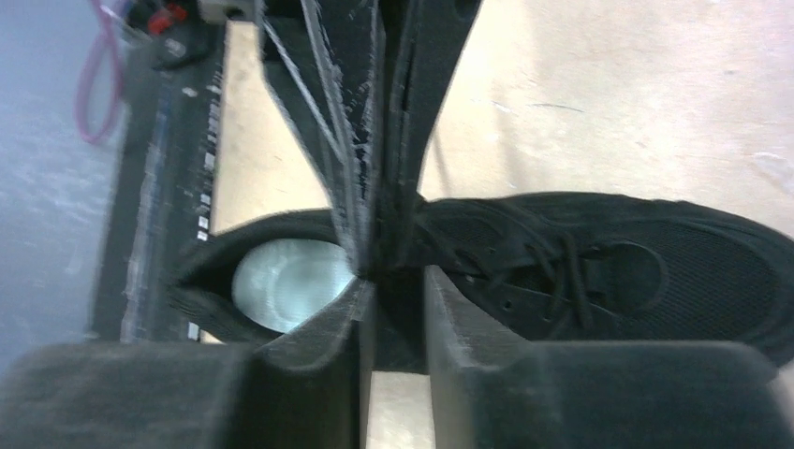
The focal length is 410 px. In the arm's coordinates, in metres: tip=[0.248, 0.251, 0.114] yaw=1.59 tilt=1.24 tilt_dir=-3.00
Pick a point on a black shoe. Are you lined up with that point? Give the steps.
Black shoe: at (582, 266)
Spot straight below the gripper: (400, 272)
Offset right in the picture ≈ 0.064 m
Offset up in the picture ≈ 0.004 m
Picture right, in the arm's axes = (cos(yaw), sin(yaw)) = (cos(1.59), sin(1.59)) = (-0.019, 1.000)
Picture up, in the arm's axes = (-sin(yaw), cos(yaw)) = (-1.000, -0.019)
Move = offset right × picture right + offset up × picture up = 0.064 × (-0.019, 1.000) + 0.004 × (-1.000, -0.019) = (-0.005, 0.064) m
Goal = tip + move = (0.248, 0.251) + (-0.005, 0.064) = (0.243, 0.315) m
Length of the move = √((-0.005)² + 0.064²) = 0.064 m
Lined up (within 0.02 m)? 0.064 ≥ 0.02, so no
